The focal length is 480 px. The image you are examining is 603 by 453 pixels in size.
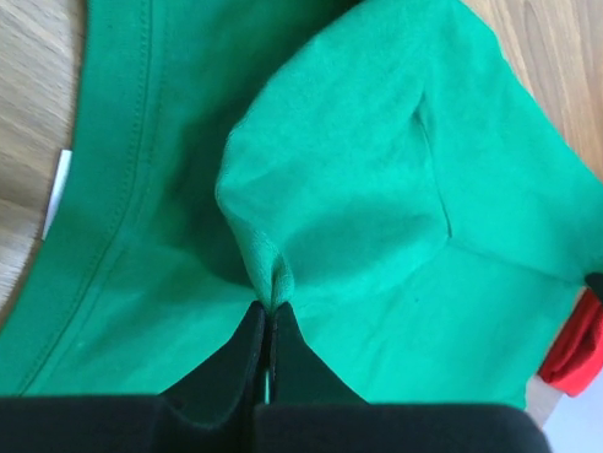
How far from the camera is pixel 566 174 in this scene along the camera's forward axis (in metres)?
0.393

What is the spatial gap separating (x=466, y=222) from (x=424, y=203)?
0.058m

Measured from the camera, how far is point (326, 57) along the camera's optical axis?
0.178 metres

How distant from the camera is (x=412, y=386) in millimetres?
364

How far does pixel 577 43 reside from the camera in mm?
342

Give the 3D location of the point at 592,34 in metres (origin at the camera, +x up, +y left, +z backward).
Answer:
(0.136, -0.208, -0.351)

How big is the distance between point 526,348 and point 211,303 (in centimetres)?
43.5

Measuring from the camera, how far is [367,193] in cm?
23.9

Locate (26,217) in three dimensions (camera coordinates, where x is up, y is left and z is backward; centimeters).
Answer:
(0.3, 8.5, -14.6)

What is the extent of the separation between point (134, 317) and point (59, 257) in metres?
0.040

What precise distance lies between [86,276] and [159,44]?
3.17 inches

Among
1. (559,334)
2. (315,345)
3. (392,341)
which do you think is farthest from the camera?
(559,334)

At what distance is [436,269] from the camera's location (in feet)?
1.065

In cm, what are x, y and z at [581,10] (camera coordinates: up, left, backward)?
(14.3, -18.6, -32.7)

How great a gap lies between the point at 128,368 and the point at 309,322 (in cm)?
10.1

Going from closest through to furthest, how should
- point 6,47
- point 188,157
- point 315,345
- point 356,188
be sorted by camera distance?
point 6,47
point 188,157
point 356,188
point 315,345

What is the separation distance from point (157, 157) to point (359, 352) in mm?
188

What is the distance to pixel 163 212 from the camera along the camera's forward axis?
175 mm

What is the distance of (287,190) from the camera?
0.202 meters

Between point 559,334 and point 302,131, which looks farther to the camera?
point 559,334

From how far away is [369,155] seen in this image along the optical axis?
227mm

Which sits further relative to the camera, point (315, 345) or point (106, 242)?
point (315, 345)

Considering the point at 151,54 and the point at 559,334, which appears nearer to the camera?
the point at 151,54
